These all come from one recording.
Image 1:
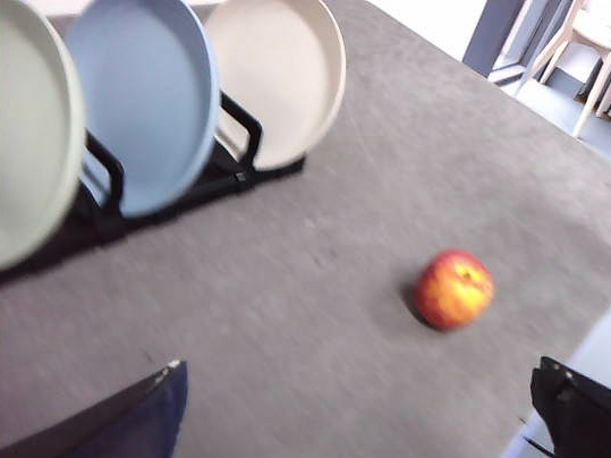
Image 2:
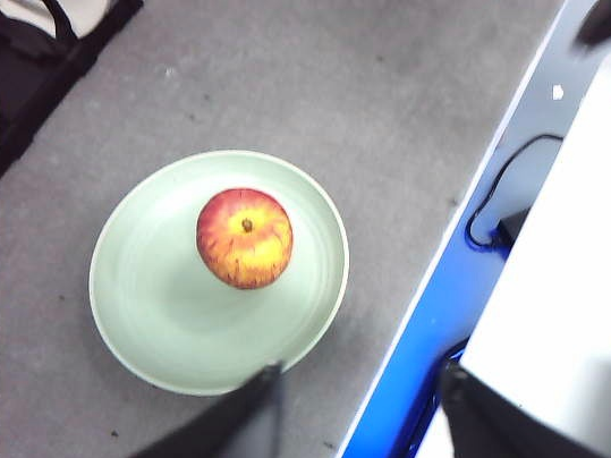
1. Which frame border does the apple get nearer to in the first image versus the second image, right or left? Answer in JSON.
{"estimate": "right"}
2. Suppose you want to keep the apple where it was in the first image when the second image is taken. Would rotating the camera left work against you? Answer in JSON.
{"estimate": "no"}
